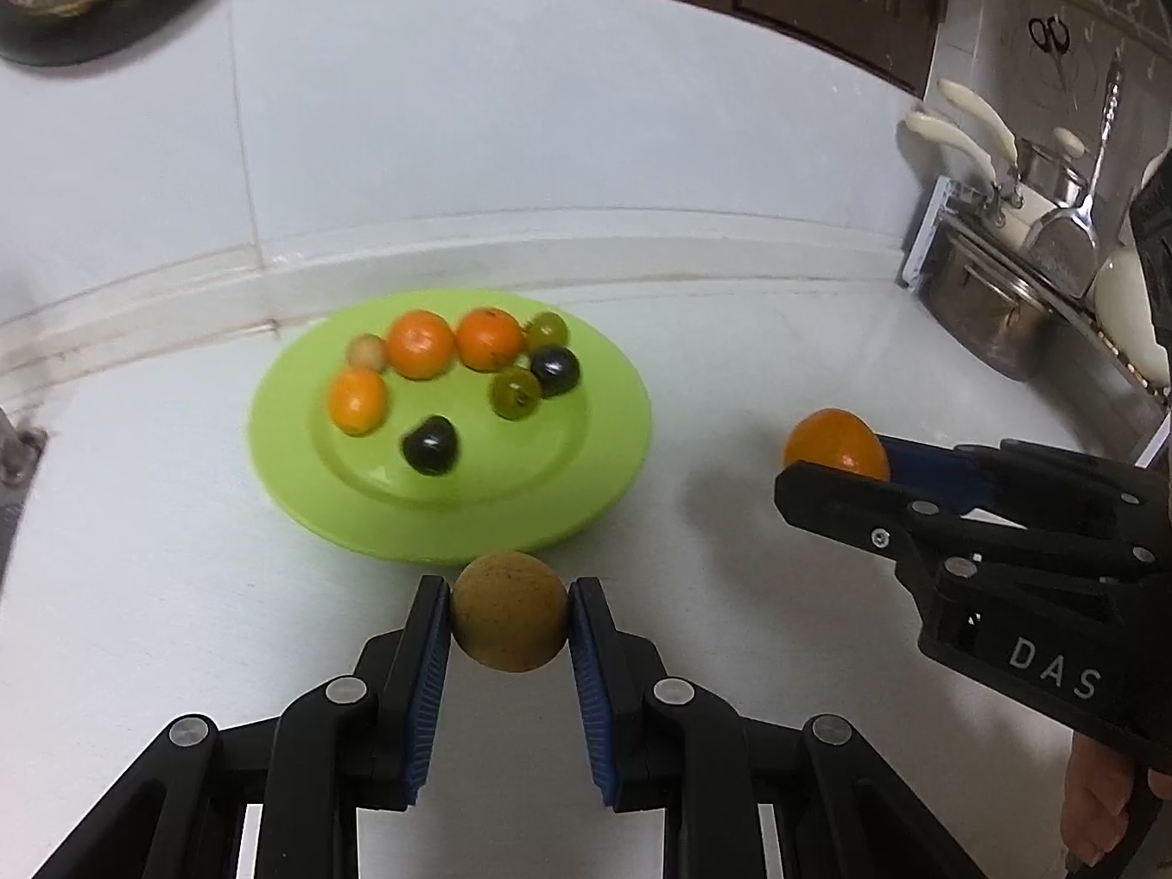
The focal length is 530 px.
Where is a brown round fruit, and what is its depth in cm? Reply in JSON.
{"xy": [509, 612], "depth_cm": 10.3}
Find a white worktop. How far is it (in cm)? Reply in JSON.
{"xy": [153, 563], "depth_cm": 21.7}
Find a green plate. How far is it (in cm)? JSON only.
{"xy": [602, 494], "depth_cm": 24.1}
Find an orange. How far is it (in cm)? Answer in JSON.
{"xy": [837, 440], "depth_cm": 13.2}
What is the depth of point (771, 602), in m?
0.222
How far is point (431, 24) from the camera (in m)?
0.250
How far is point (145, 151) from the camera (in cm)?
24.3
